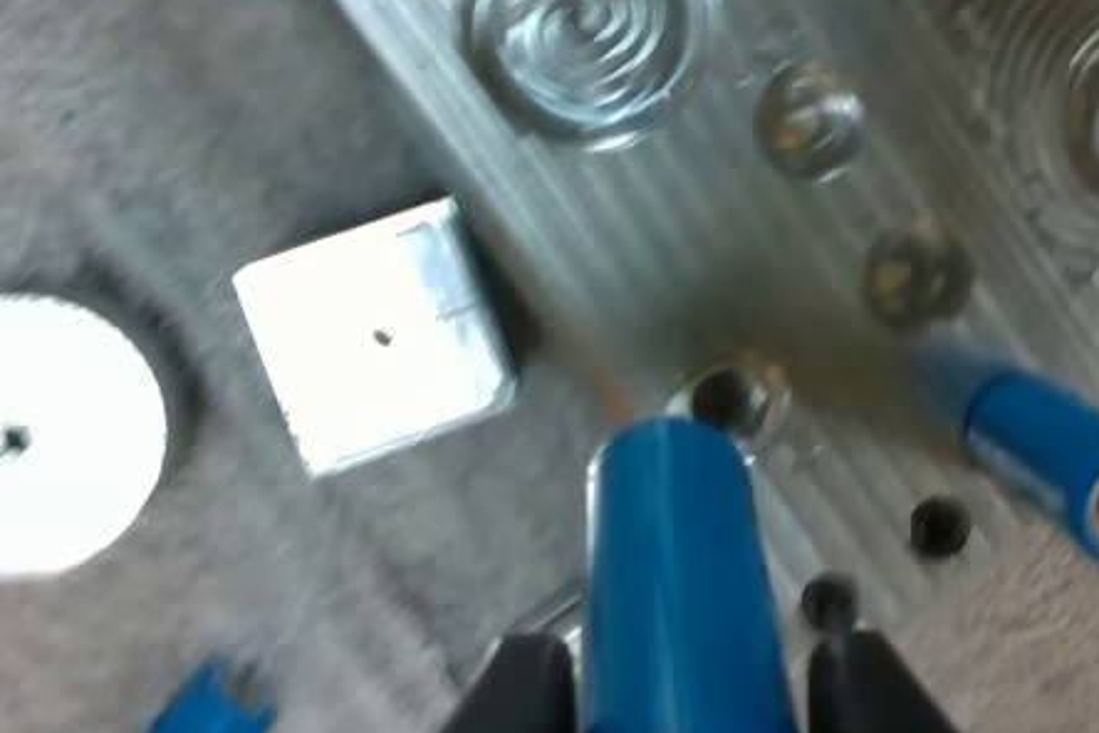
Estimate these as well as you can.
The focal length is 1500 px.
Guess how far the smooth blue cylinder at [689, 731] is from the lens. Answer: 102 millimetres
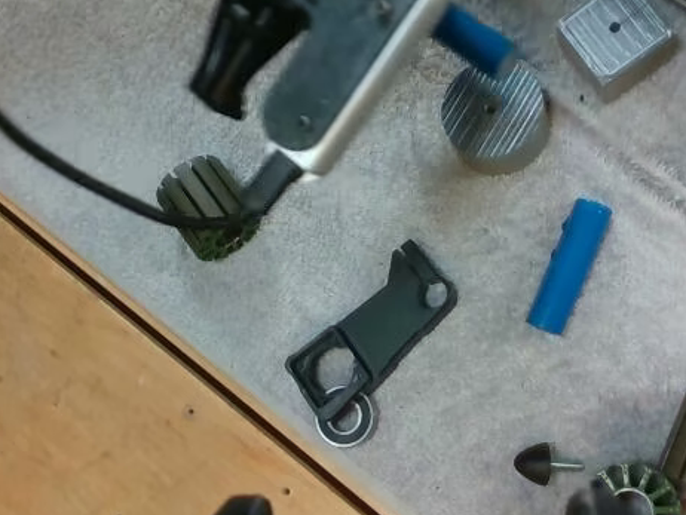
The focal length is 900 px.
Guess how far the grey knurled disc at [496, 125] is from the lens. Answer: 431 millimetres
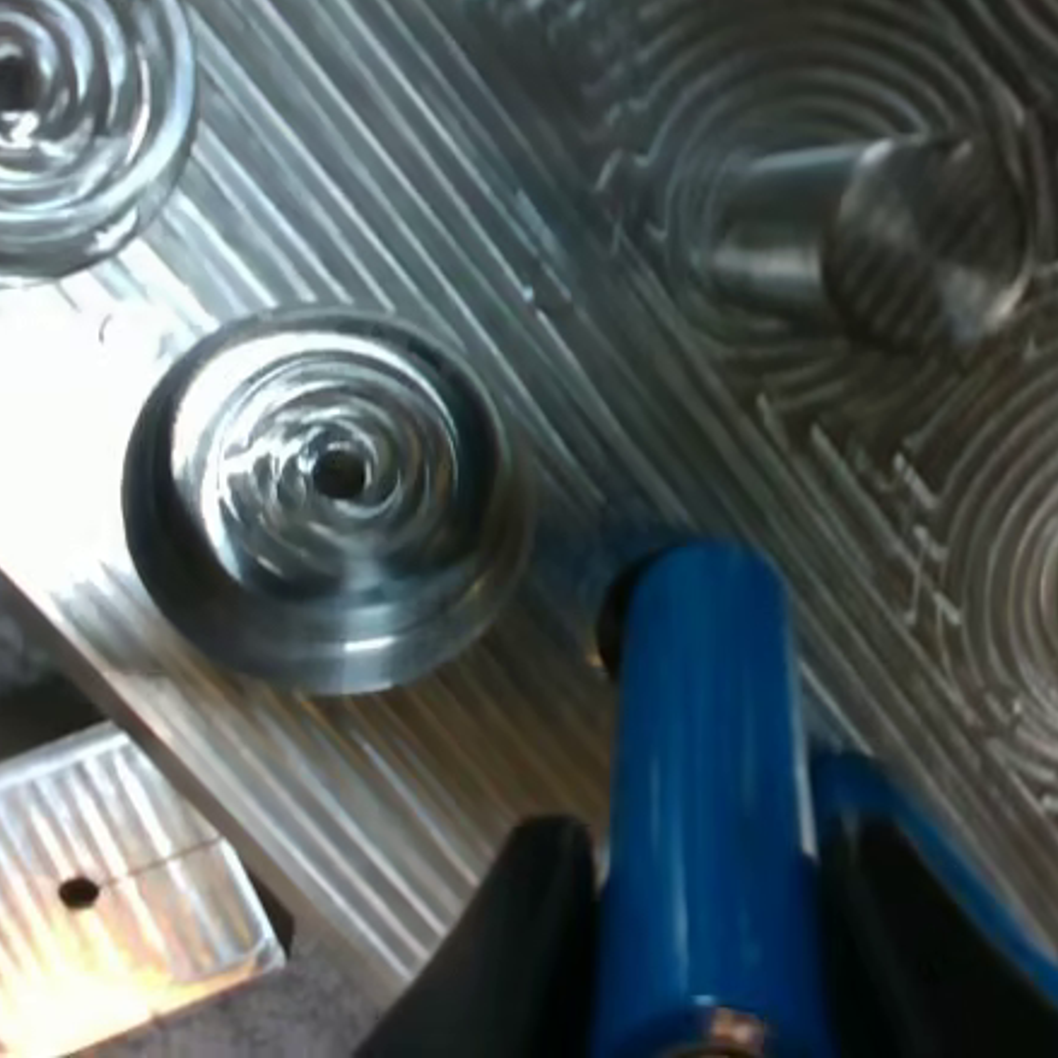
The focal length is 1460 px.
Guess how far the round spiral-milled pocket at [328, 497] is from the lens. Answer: 154 millimetres
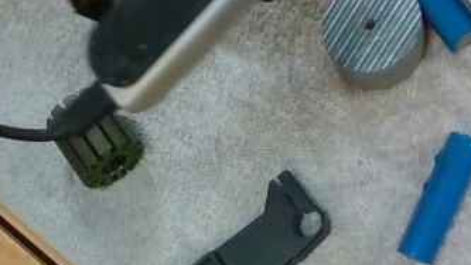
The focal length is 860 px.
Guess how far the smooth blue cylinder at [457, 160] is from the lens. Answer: 418 millimetres
